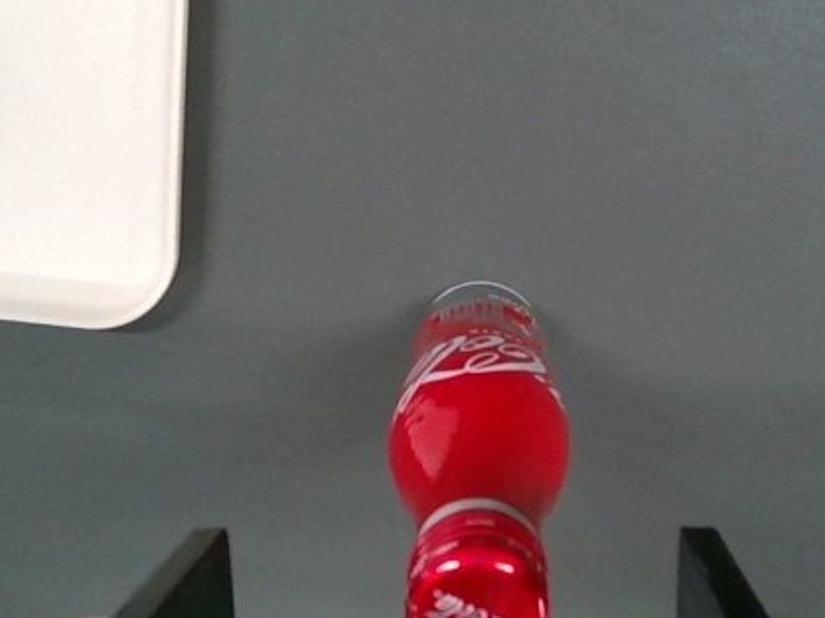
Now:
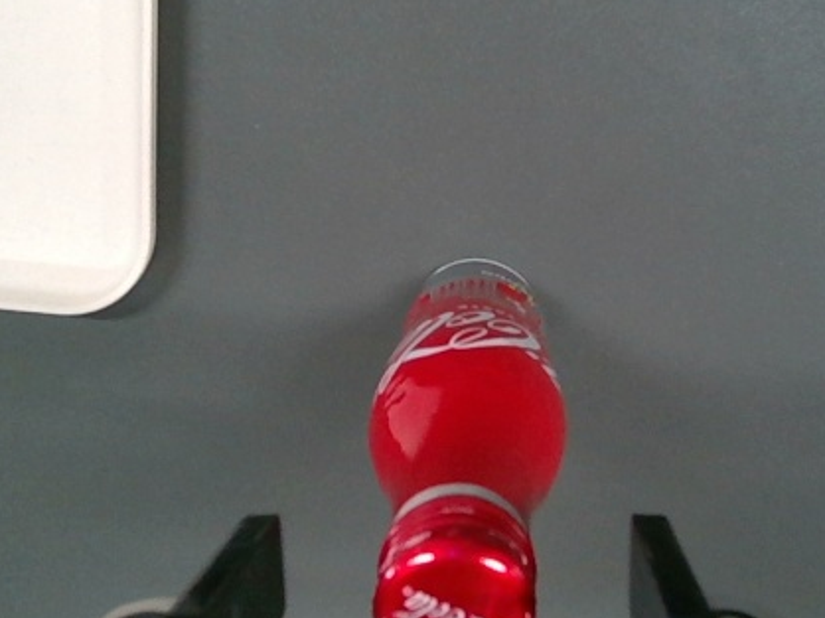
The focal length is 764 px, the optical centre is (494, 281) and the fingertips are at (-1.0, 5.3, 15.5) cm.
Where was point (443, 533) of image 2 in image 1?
[468, 543]
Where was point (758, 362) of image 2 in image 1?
[747, 380]
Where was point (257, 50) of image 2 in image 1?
[279, 80]
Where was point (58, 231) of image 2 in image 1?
[85, 249]
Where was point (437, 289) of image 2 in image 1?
[447, 311]
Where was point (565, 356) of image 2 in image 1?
[565, 376]
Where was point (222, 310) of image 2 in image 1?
[239, 326]
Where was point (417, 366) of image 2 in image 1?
[435, 388]
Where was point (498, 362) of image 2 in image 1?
[510, 385]
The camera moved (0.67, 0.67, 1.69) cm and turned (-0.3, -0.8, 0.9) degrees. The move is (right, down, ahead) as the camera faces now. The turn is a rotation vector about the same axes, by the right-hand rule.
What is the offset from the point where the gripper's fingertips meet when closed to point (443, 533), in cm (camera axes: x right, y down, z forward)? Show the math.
Same point in image 1: (468, 543)
Lens distortion: small
With the camera's turn undone = (468, 543) rotated by (0.3, 0.8, -0.9) degrees = (483, 539)
Shift in x = 483 - 443 = 40 px
Pixels from centre = 483 - 494 = -11 px
Depth = (focal length * move right - pixels from centre * move ahead) / shift = (764 * 0.67 - (-11) * 1.69) / 40 = (511.88 - (-18.59)) / 40 = 530.47 / 40 = 13.3 cm
Right of the camera = (x - centre x) * depth / focal length = (443 - 494) * 13.3 / 764 = -0.9 cm
Down from the camera = (y - centre y) * depth / focal length = (533 - 281) * 13.3 / 764 = 4.4 cm
From the fingertips = (right, down, depth) - fingertips = (-0.9, 4.4, 13.3) - (-1.0, 5.3, 15.5) = (0.1, -0.9, -2.2) cm
If I closed now, would that point be between the fingertips? maybe
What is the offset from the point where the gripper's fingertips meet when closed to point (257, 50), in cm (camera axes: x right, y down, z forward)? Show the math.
Same point in image 1: (279, 80)
Lens distortion: small
With the camera's turn undone = (279, 80) rotated by (0.3, 0.8, -0.9) degrees = (287, 80)
Shift in x = 287 - 257 = 30 px
Pixels from centre = 287 - 494 = -207 px
Depth = (focal length * move right - pixels from centre * move ahead) / shift = (764 * 0.67 - (-207) * 1.69) / 30 = (511.88 - (-349.83)) / 30 = 861.71 / 30 = 28.7 cm
Right of the camera: about -9.0 cm
Down from the camera: about -8.8 cm
From the fingertips = (right, down, depth) - fingertips = (-9.0, -8.8, 28.7) - (-1.0, 5.3, 15.5) = (-8.0, -14.1, 13.2) cm
If I closed now, would that point be between the fingertips? no
